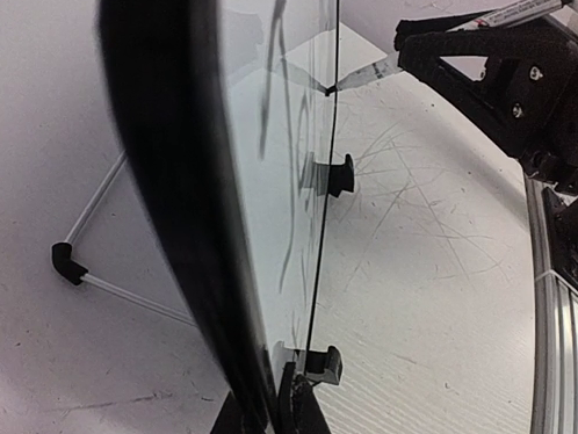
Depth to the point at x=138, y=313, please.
Somewhere near 200 mm.

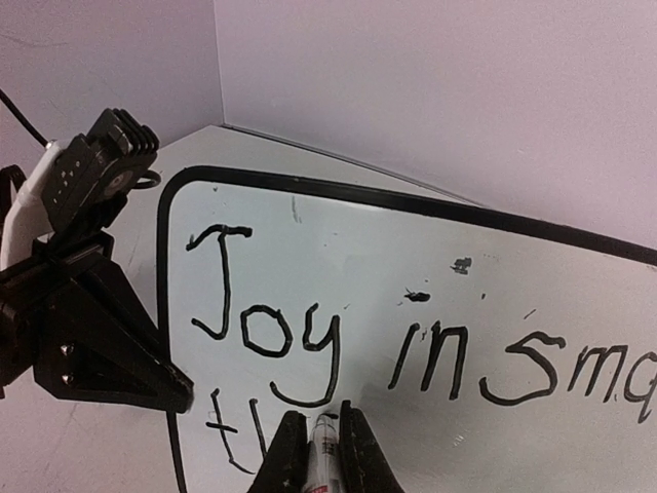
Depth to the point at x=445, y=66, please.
Somewhere near 431 mm.

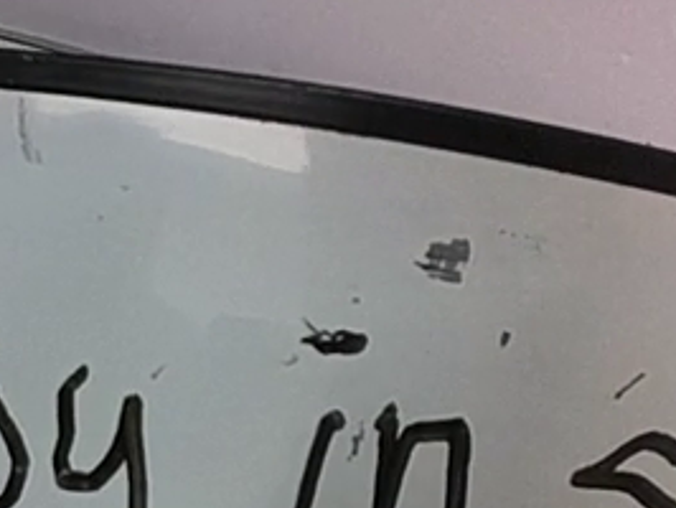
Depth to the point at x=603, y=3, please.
Somewhere near 481 mm.

